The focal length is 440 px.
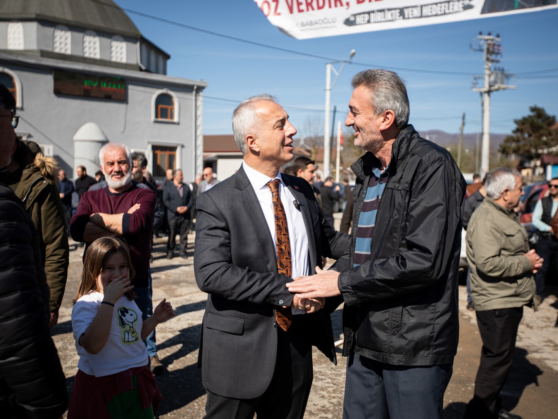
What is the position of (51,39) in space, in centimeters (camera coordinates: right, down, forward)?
(-1295, -967, 2509)

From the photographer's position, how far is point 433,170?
2.11 m

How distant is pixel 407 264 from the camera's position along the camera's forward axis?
2005mm

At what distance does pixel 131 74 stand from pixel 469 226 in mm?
25156

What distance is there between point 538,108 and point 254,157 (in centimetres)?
4529

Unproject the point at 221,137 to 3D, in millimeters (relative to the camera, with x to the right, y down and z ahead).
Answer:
(-6521, -8140, 49637)

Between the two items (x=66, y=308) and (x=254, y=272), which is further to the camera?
(x=66, y=308)

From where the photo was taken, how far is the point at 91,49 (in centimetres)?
2647

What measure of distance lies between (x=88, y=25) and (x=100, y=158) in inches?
1047

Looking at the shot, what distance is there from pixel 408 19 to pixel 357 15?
92cm

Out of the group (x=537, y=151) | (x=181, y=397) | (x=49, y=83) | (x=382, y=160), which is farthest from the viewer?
(x=537, y=151)

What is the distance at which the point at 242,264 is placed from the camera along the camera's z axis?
2.26m

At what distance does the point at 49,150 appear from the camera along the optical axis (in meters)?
23.0

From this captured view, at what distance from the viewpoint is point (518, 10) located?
24.0 feet

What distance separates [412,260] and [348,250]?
2.51 ft

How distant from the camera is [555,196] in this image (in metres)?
7.85

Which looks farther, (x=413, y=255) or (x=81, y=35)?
(x=81, y=35)

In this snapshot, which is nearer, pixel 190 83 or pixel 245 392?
pixel 245 392

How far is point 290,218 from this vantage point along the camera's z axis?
98.3 inches

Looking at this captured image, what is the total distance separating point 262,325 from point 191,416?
6.10ft

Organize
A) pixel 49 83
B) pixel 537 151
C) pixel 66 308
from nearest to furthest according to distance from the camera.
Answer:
pixel 66 308
pixel 49 83
pixel 537 151

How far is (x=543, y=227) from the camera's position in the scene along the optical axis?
7554 millimetres

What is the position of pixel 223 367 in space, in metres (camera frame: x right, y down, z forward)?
(-0.28, 0.80, 2.23)
